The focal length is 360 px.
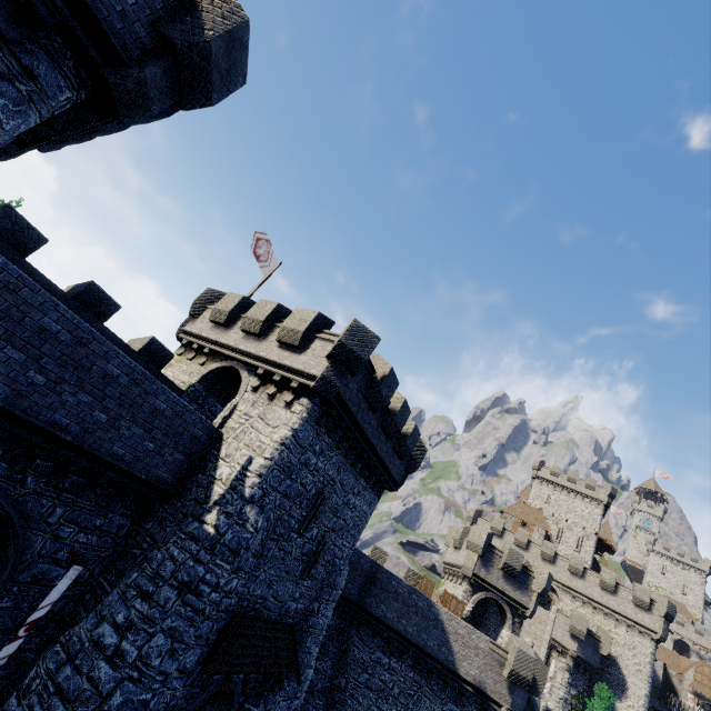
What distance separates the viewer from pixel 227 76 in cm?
759

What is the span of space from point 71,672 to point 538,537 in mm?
58767

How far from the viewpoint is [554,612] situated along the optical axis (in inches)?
1426

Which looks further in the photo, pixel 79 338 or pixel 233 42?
pixel 79 338

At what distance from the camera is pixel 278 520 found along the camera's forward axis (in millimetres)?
13102

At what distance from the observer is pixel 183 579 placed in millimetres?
10344

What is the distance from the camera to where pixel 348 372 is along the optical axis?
44.4 feet

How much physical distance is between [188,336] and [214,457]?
7849mm

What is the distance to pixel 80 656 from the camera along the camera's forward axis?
930 centimetres

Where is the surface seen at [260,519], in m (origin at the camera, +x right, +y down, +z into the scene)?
(-3.15, 5.43, 11.77)

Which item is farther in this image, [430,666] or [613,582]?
[613,582]

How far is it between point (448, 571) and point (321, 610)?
1851 cm

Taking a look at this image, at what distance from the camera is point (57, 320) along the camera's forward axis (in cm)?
882

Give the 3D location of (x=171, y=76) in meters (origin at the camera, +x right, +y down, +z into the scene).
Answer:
(-3.51, -5.34, 6.79)

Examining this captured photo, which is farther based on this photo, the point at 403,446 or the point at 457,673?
the point at 457,673

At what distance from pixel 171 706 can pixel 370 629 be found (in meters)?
15.7

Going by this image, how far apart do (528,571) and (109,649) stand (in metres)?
29.0

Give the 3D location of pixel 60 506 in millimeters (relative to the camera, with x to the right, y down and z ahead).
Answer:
(-8485, 4330, 10227)

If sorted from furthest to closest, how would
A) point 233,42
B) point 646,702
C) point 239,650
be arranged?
point 646,702 → point 239,650 → point 233,42

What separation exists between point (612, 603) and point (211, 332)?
49155 millimetres

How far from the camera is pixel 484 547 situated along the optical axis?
1108 inches

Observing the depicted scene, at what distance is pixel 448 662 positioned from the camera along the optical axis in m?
21.6

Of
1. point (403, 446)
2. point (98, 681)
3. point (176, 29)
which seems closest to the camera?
point (176, 29)
